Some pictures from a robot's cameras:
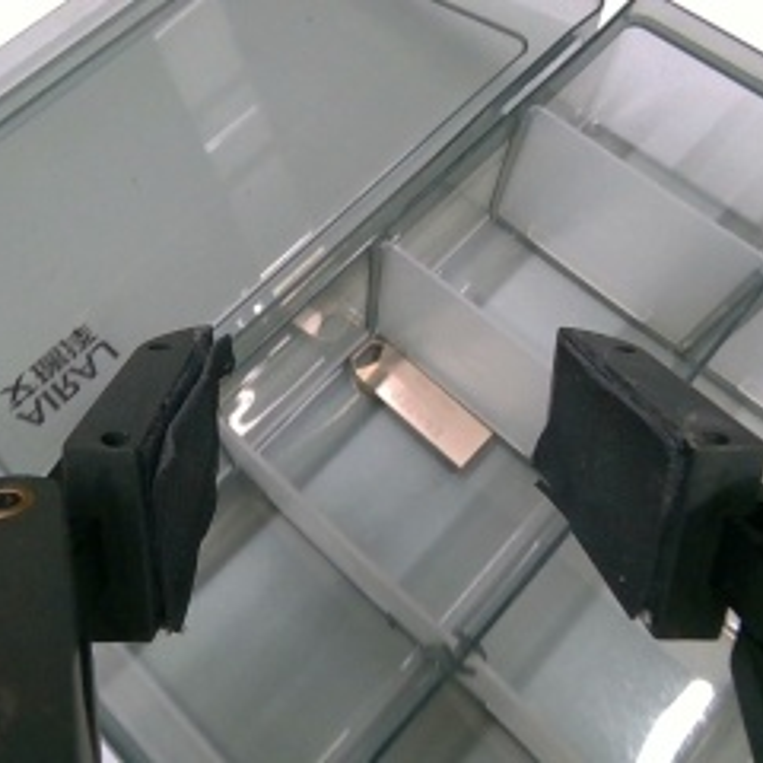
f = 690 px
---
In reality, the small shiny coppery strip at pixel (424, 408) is 0.5 in wide.
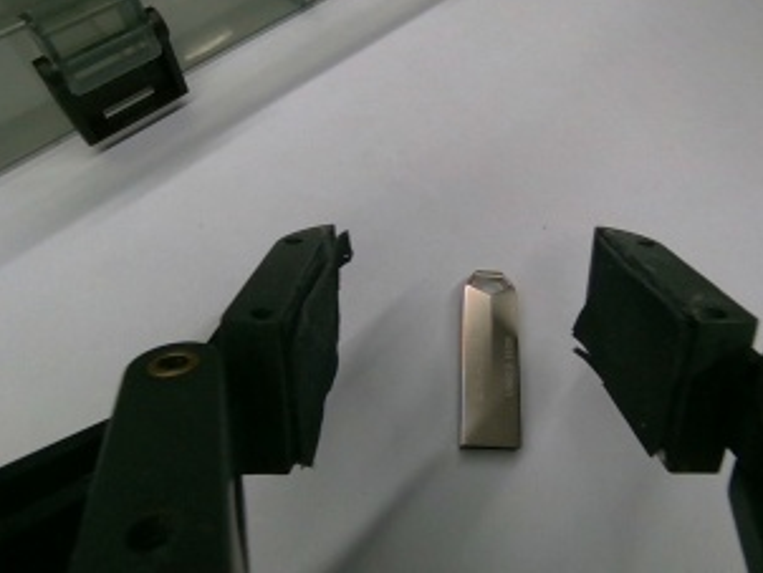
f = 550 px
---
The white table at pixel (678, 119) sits 6.3 in from the camera.
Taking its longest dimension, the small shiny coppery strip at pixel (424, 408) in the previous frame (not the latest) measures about 1.5 in.
